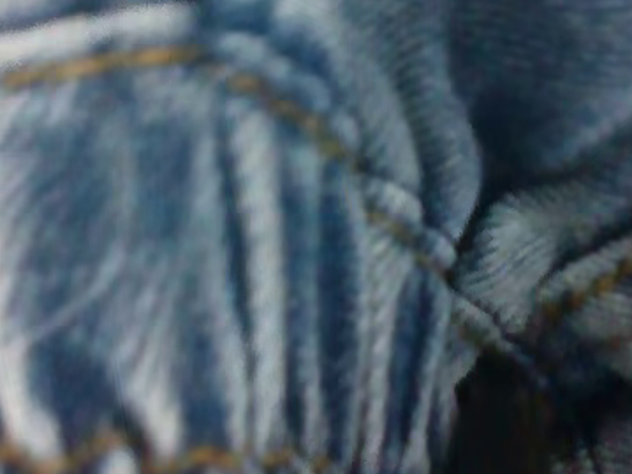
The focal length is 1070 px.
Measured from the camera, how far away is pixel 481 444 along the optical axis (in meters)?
0.105

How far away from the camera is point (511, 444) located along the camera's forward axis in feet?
0.343

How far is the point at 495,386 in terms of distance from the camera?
4.63 inches

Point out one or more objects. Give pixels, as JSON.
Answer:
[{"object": "ruched waistband", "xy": [180, 344]}]

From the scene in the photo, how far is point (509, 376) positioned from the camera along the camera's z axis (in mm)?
120
